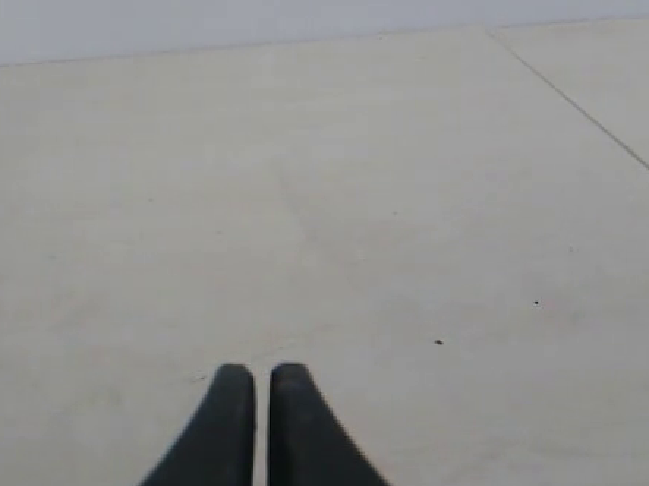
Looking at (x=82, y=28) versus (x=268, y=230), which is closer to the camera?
(x=268, y=230)

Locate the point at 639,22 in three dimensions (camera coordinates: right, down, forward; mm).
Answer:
(305, -215, 727)

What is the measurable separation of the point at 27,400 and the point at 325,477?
28.1cm

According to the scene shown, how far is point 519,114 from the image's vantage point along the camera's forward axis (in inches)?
22.27

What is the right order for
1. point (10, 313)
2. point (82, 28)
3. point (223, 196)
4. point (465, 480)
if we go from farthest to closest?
point (82, 28) > point (223, 196) > point (10, 313) > point (465, 480)

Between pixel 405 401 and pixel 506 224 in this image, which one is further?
pixel 506 224

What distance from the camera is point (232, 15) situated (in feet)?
2.12

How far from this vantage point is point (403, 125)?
1.801 ft

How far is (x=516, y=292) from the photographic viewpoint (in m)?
0.40

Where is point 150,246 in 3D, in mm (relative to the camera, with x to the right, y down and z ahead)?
(-103, 2, 420)

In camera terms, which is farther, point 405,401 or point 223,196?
point 223,196

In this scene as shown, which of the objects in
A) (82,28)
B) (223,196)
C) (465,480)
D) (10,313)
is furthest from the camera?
(82,28)

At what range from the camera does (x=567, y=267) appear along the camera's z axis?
0.41 meters

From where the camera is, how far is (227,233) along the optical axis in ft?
1.42

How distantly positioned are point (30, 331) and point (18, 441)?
0.228 feet

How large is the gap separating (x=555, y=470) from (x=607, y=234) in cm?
18.1

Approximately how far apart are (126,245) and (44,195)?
8.3 cm

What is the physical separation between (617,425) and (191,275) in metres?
0.22

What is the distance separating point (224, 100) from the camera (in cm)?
57.9

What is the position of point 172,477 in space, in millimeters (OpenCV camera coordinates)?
(-17, 26, 81)

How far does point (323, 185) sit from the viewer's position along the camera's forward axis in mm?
478

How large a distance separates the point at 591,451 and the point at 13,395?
0.832ft

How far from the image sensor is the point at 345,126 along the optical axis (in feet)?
1.79
